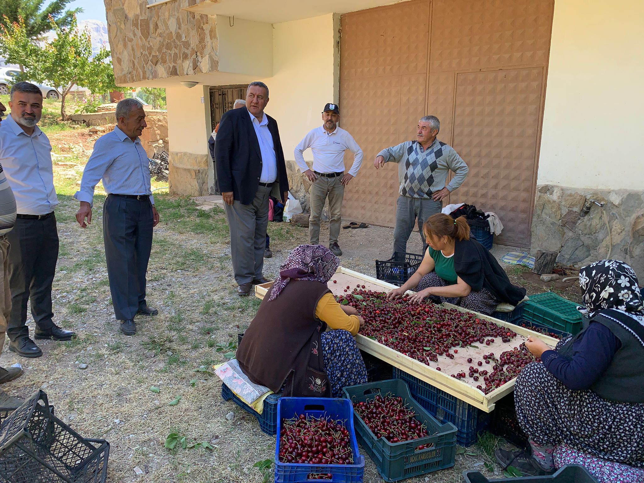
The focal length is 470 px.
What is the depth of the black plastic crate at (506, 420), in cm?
281.8
